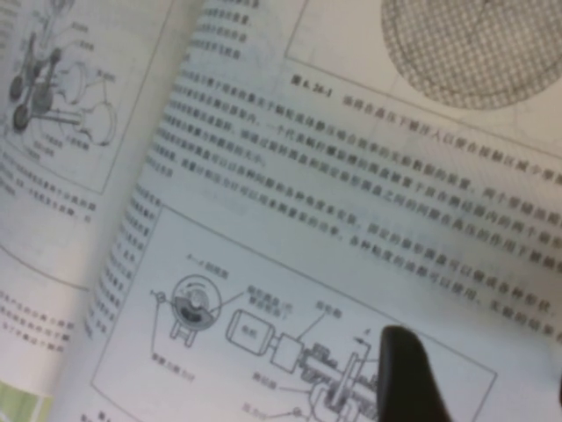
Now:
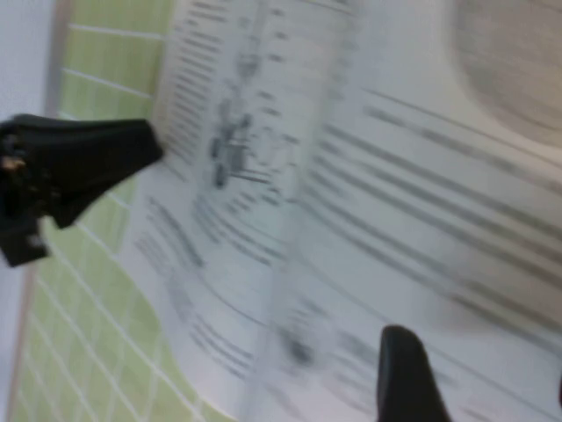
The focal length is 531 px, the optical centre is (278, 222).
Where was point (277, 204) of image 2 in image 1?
[87, 147]
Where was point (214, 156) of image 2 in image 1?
[16, 97]
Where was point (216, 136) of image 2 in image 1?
[19, 75]
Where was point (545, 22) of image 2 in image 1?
out of view
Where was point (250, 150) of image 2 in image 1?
[59, 88]
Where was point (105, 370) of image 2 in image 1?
out of view
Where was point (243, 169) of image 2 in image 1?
[49, 109]
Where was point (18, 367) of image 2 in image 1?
out of view
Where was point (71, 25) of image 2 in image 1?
out of view
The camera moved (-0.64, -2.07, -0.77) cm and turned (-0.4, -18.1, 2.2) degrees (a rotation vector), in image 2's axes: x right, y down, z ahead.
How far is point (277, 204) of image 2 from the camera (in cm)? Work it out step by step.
Same point in image 1: (87, 147)
Lens distortion: small
With the camera's turn undone = (87, 147) rotated by (0.4, 18.1, -2.2) degrees = (260, 152)
Parallax in y = 152 - 204 = -52 px
Pixels from centre = 152 - 222 = -70 px
Depth = (focal length · move down - pixels from centre · move ahead) / parallax = (531 · (-2.07) - (-70) · (-0.77)) / (-52) = (-1099.17 - 53.9) / (-52) = -1153.07 / (-52) = 22.2 cm
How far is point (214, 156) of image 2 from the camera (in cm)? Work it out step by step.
Same point in image 1: (16, 97)
Lens distortion: small
With the camera's turn undone = (16, 97) rotated by (0.4, 18.1, -2.2) degrees = (197, 111)
Parallax in y = 111 - 156 = -45 px
Pixels from centre = 111 - 222 = -111 px
Depth = (focal length · move down - pixels from centre · move ahead) / parallax = (531 · (-2.07) - (-111) · (-0.77)) / (-45) = (-1099.17 - 85.47) / (-45) = -1184.64 / (-45) = 26.3 cm
